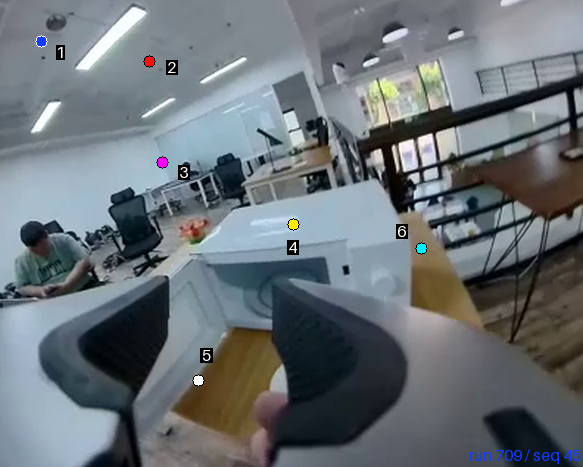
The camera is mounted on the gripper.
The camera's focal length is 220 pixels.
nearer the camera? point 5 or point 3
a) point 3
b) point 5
b
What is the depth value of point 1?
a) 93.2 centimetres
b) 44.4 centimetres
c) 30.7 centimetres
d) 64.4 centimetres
a
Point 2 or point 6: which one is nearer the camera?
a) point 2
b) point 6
b
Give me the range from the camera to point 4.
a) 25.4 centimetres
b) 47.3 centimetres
b
